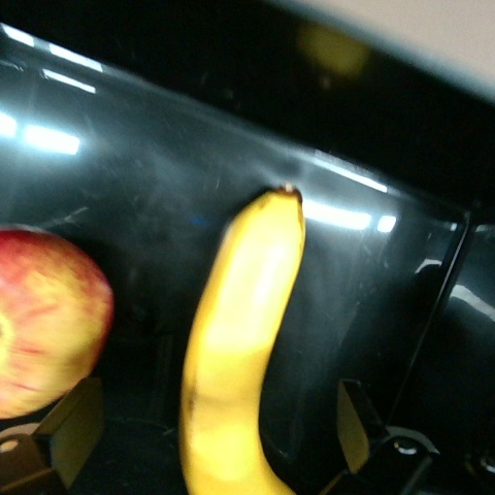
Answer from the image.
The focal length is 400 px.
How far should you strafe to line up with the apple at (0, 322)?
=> left: 3 in
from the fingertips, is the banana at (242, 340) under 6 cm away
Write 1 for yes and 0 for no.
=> 1
